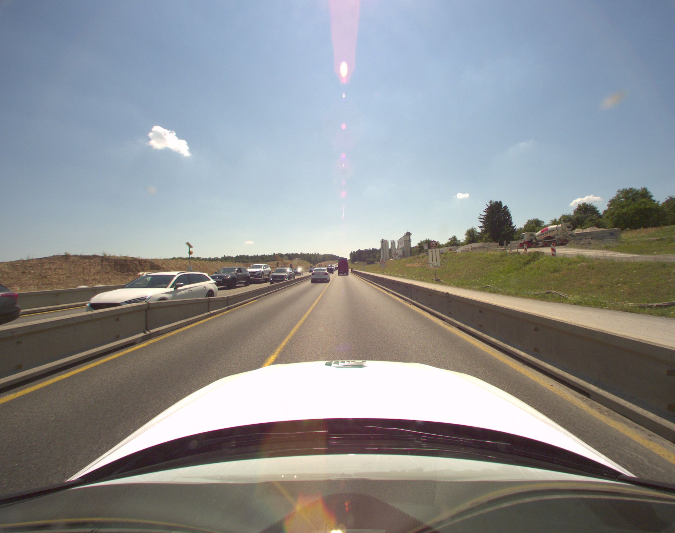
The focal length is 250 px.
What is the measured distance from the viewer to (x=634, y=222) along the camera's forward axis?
6771 centimetres

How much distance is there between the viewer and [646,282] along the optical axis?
11.5 m

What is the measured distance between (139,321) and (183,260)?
247 ft

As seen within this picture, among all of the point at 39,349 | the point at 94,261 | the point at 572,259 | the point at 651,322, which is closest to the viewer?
the point at 39,349

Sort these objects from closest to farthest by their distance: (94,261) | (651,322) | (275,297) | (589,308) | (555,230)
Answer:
(651,322), (589,308), (275,297), (555,230), (94,261)

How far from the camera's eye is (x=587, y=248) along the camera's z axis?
86.7 ft

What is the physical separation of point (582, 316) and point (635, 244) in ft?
106

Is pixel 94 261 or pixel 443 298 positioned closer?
pixel 443 298

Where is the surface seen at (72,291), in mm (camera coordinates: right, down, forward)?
(-11449, 1120, 10702)

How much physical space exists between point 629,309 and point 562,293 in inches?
115

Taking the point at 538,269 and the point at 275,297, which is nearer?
the point at 275,297

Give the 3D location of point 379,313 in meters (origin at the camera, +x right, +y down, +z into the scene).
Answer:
(1.20, 1.55, 8.25)

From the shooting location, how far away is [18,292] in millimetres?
6703

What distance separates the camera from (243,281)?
2105 cm

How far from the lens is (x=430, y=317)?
24.5 ft

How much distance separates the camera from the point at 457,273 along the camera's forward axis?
2961cm

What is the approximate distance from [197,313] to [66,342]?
11.6 feet

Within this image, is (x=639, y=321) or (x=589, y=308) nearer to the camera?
(x=639, y=321)

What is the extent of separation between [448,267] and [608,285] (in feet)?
71.1

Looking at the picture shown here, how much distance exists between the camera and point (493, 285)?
63.0 feet

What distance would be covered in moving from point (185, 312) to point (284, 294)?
746 centimetres

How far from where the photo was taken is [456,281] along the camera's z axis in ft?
73.5

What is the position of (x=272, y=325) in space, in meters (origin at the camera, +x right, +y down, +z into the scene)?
(-1.83, 1.56, 6.60)
